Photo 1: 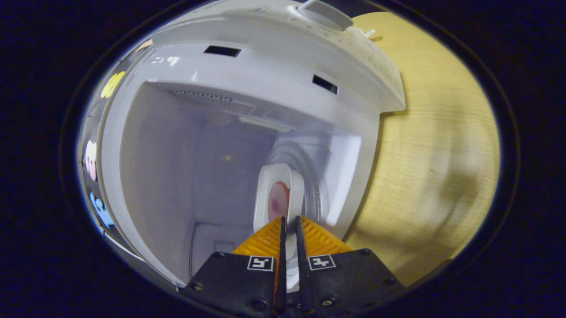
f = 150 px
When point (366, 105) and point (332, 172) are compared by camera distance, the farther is point (332, 172).
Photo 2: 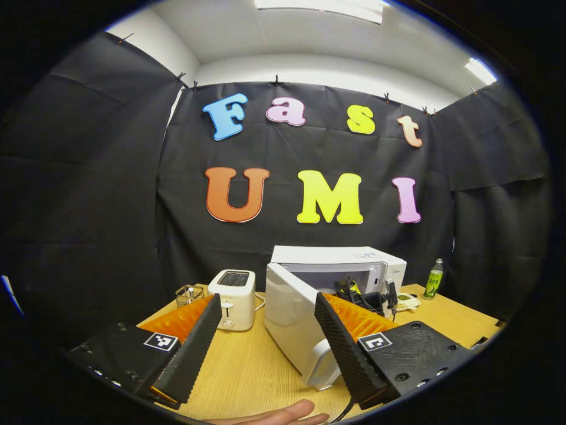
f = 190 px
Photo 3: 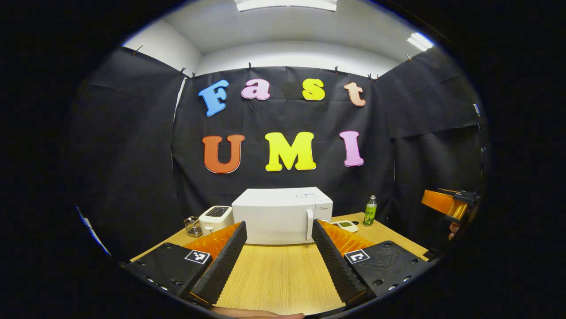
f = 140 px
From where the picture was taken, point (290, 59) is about 94.5 cm away.
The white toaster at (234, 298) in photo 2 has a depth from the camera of 39.7 cm.
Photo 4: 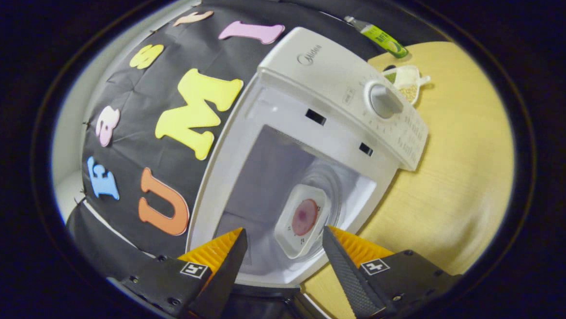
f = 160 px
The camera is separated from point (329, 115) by 13.7 cm.
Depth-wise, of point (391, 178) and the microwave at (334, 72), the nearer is the microwave at (334, 72).
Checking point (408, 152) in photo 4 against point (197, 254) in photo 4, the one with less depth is point (197, 254) in photo 4.
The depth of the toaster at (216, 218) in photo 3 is 49.0 cm.
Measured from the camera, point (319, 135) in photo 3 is 90.5 cm away.
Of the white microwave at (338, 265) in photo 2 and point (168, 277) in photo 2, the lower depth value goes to the white microwave at (338, 265) in photo 2.
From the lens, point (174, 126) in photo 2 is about 77.8 cm away.
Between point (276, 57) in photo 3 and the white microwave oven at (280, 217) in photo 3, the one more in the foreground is the white microwave oven at (280, 217) in photo 3.
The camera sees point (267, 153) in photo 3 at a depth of 88.4 cm.
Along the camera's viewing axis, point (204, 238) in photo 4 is 14.5 cm out.
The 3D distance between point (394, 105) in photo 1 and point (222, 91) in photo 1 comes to 13.8 cm.
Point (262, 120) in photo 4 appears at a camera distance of 13.1 cm.
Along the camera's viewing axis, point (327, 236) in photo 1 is 8.9 cm out.
